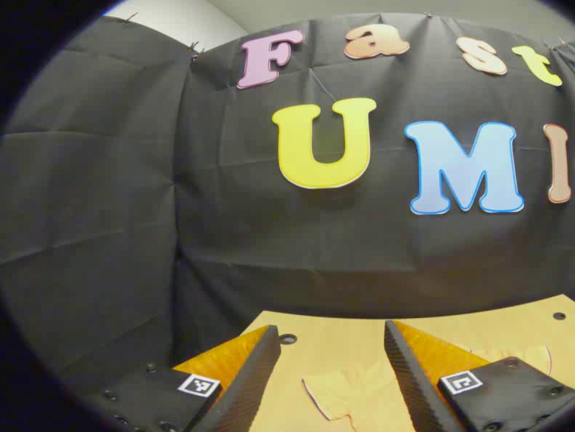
**Answer this for the image: the spot at pixel (170, 159) closer to the camera than the spot at pixel (465, 116)? Write 1 for yes and 0 for no.**
0

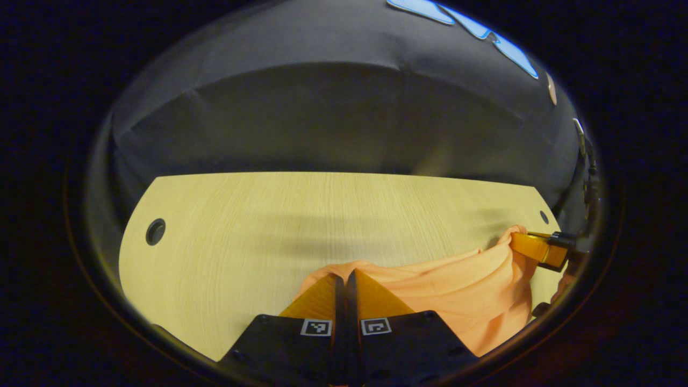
**Answer this for the image: the spot at pixel (287, 94) closer to the camera than the spot at pixel (328, 114)? Write 1 for yes and 0 for no.**
1

